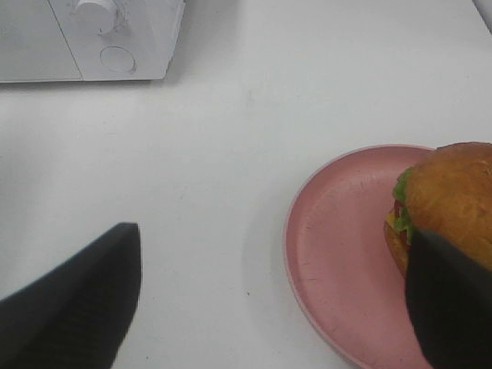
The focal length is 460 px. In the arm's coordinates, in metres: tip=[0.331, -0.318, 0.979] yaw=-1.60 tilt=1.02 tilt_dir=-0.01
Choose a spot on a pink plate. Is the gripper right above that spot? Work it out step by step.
Pink plate: at (339, 257)
Where the gripper would land: below the picture
Offset right in the picture ≈ 0.049 m
Offset up in the picture ≈ 0.105 m
Picture right, in the arm's axes = (cos(yaw), sin(yaw)) = (cos(-1.60), sin(-1.60)) = (-0.029, -1.000)
Picture up, in the arm's axes = (-sin(yaw), cos(yaw)) = (1.000, -0.029)
Move = offset right × picture right + offset up × picture up = 0.049 × (-0.029, -1.000) + 0.105 × (1.000, -0.029) = (0.104, -0.052) m
Target = tip + move = (0.331, -0.318) + (0.104, -0.052) = (0.435, -0.370) m
Length of the move = √(0.104² + (-0.052)²) = 0.116 m
Lined up (within 0.02 m)? 0.116 ≥ 0.02, so no
